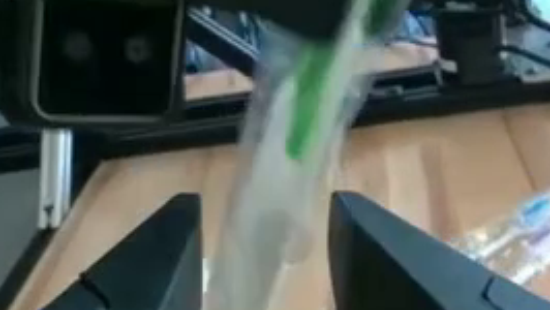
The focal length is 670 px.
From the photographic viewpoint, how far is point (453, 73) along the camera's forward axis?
23.88 inches

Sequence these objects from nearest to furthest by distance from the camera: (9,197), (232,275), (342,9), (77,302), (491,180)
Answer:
(77,302)
(342,9)
(232,275)
(491,180)
(9,197)

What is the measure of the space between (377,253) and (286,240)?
0.03 m

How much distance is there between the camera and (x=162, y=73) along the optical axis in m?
0.18

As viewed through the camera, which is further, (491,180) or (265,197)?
(491,180)

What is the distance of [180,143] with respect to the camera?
2.122 feet

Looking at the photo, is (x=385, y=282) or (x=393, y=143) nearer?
(x=385, y=282)

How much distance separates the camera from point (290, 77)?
0.329ft

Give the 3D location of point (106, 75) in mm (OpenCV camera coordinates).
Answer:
(-46, -22, 179)

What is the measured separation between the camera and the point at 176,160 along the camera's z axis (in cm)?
63.1

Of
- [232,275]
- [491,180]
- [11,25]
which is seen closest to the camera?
[232,275]

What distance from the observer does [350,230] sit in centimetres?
9.5

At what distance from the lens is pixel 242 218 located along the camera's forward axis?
0.361 ft

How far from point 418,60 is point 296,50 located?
0.61 metres

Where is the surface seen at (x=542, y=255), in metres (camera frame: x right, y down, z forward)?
(0.159, 0.059, 0.422)

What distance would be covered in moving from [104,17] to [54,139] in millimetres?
447

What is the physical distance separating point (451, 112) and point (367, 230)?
0.53 metres

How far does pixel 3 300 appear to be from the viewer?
0.49m

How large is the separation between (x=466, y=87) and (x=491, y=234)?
190 mm

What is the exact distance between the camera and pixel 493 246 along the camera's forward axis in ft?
1.44

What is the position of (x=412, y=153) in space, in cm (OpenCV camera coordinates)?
(11.0, -0.2, 56.1)

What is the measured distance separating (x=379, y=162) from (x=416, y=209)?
76 millimetres
